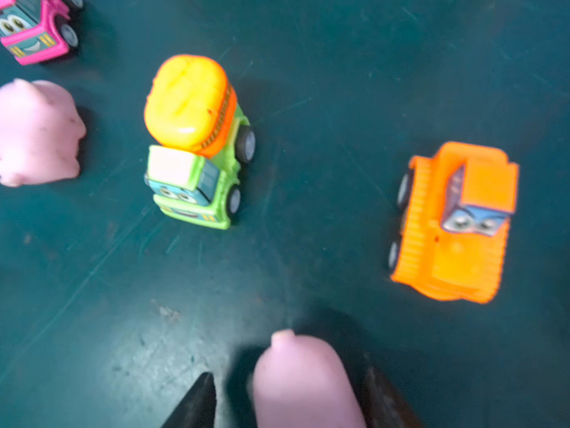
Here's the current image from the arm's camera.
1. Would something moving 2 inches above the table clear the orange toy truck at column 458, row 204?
Yes
